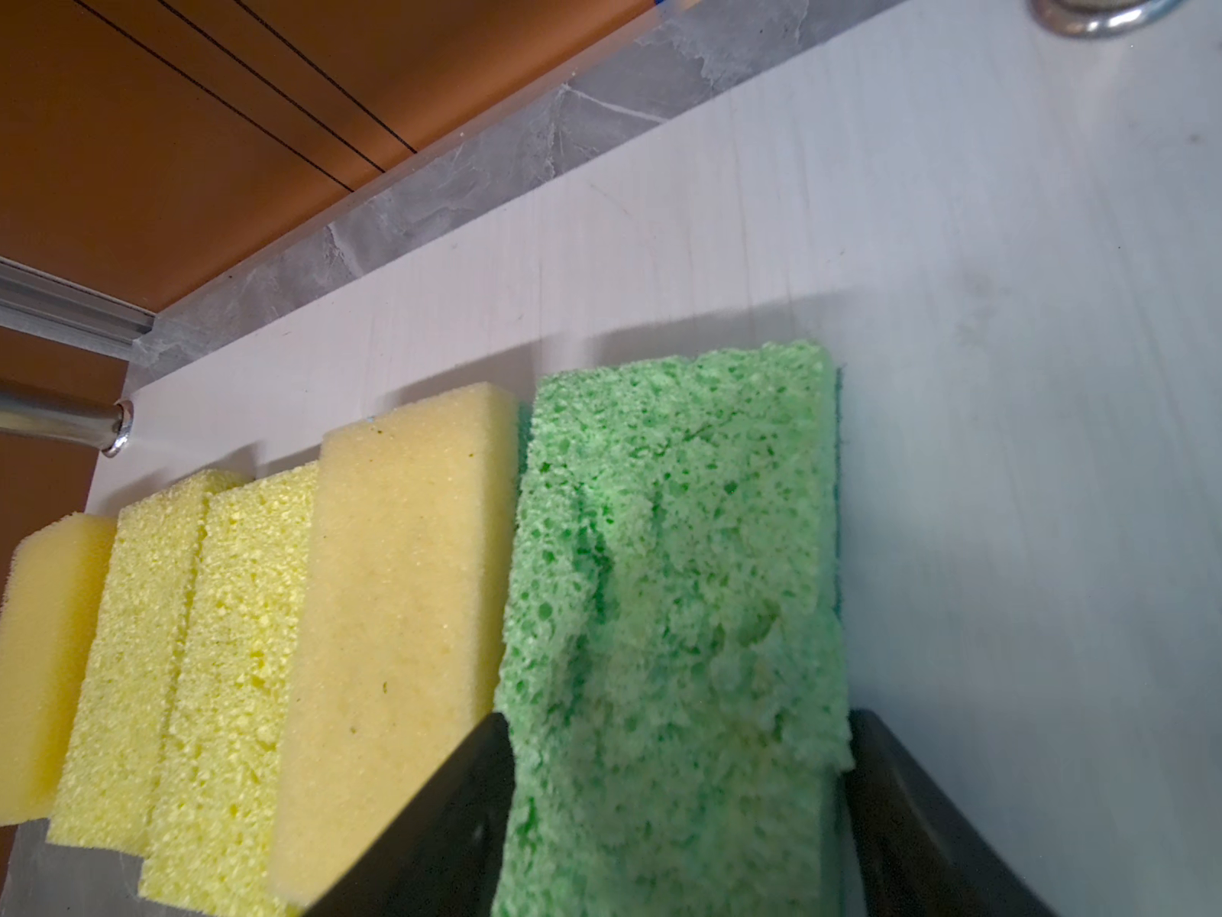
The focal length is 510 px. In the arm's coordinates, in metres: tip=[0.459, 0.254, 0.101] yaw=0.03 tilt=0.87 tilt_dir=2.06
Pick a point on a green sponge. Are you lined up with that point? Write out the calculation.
Green sponge: at (671, 695)
Going straight down, the gripper lands at: (671, 737)
Error right in the picture: about 0.000 m
Error up in the picture: about 0.007 m
Picture right, in the arm's axes = (cos(yaw), sin(yaw)) = (cos(0.03), sin(0.03)) = (1.000, 0.030)
Picture up, in the arm's axes = (-sin(yaw), cos(yaw)) = (-0.030, 1.000)
Move = error right * picture right + error up * picture up = 0.000 * (1.000, 0.030) + 0.007 * (-0.030, 1.000) = (0.000, 0.007) m
Target = tip + move = (0.459, 0.254) + (0.000, 0.007) = (0.459, 0.261) m
Length of the move = sqrt(0.000^2 + 0.007^2) = 0.007 m
Lined up (within 0.02 m)? 0.007 < 0.02, so yes
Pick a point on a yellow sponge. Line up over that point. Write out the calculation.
Yellow sponge: at (111, 769)
Going straight down, the gripper lands at: (671, 737)
Error right in the picture: about -0.231 m
Error up in the picture: about -0.030 m
Picture right, in the arm's axes = (cos(yaw), sin(yaw)) = (cos(0.03), sin(0.03)) = (1.000, 0.030)
Picture up, in the arm's axes = (-sin(yaw), cos(yaw)) = (-0.030, 1.000)
Move = error right * picture right + error up * picture up = -0.231 * (1.000, 0.030) + (-0.030) * (-0.030, 1.000) = (-0.230, -0.037) m
Target = tip + move = (0.459, 0.254) + (-0.230, -0.037) = (0.229, 0.217) m
Length of the move = sqrt((-0.230)^2 + (-0.037)^2) = 0.233 m
Lined up before the move (within 0.02 m)? 0.233 >= 0.02, so no
